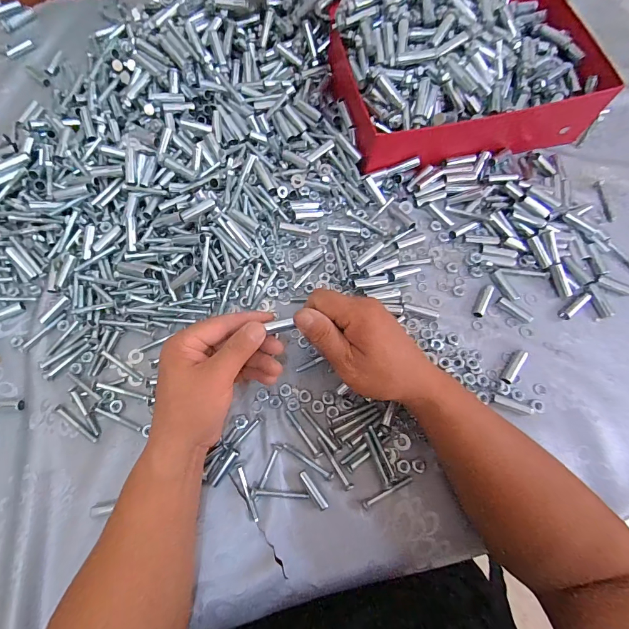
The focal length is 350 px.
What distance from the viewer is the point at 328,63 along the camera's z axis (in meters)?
0.481

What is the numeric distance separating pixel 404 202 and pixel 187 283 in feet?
0.925

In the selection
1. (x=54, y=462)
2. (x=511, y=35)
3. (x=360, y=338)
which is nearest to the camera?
(x=360, y=338)

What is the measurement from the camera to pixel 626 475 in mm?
366

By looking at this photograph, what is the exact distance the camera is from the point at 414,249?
0.436 m

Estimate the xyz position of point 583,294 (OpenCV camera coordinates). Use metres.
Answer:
(0.306, -0.021, 0.431)

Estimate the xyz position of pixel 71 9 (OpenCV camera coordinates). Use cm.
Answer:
(-36.3, -45.3, 51.0)

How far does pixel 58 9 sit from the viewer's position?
1.677 feet

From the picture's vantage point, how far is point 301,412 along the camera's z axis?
0.360 m

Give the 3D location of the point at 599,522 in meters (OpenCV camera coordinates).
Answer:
(0.223, 0.165, 0.290)

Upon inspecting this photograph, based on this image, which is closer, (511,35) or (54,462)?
(54,462)

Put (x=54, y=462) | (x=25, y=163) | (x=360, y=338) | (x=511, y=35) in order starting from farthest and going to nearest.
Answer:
(x=511, y=35) → (x=25, y=163) → (x=54, y=462) → (x=360, y=338)

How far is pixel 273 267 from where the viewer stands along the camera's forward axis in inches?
15.91

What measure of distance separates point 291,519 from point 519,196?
1.457 feet

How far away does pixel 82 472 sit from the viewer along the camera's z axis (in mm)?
323

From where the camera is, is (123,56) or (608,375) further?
(123,56)

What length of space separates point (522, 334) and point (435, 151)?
0.777ft

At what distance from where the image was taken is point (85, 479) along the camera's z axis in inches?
12.70

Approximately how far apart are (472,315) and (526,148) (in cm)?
25.0

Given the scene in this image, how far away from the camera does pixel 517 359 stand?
15.56 inches

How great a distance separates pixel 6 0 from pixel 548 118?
0.786 meters

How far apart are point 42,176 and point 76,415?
27.9 centimetres

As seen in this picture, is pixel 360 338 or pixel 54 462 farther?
pixel 54 462
